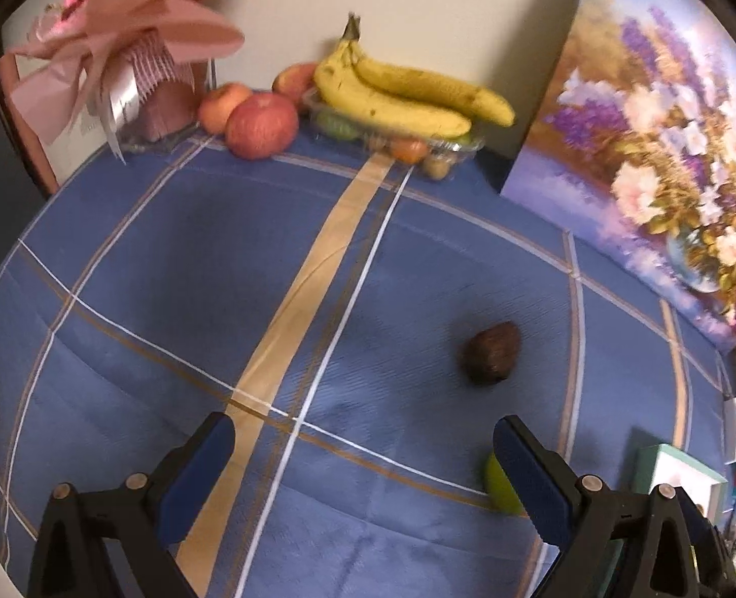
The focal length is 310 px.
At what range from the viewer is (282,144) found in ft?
0.896

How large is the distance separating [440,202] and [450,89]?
4.71 inches

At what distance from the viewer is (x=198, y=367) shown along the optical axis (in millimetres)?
175

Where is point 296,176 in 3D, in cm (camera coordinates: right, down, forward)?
(-6.6, -11.6, 27.3)

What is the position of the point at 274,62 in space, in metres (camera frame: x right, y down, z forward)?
(-0.119, -0.313, 0.308)

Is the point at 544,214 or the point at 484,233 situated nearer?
the point at 484,233

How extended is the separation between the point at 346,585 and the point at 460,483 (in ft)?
0.315

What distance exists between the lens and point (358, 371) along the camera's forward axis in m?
0.191

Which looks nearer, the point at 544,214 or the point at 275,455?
the point at 275,455

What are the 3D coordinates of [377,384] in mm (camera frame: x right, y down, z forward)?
(6, 53, 189)

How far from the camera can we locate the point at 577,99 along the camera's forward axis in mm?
202

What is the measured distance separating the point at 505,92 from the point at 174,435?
1.483 ft

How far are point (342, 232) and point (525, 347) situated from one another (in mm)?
169

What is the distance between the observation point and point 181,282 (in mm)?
203

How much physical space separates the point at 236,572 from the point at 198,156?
0.371 meters

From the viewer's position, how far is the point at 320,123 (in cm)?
28.5

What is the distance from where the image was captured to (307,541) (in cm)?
13.5

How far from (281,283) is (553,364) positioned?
21.9 cm

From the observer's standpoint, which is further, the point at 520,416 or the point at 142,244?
the point at 142,244

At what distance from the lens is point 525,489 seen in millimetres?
74

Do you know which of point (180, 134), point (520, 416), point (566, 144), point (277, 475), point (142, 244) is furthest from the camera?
point (180, 134)

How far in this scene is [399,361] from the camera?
19.9 centimetres

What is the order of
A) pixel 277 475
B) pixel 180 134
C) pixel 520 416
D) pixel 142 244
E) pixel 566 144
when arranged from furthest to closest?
pixel 180 134, pixel 566 144, pixel 142 244, pixel 520 416, pixel 277 475
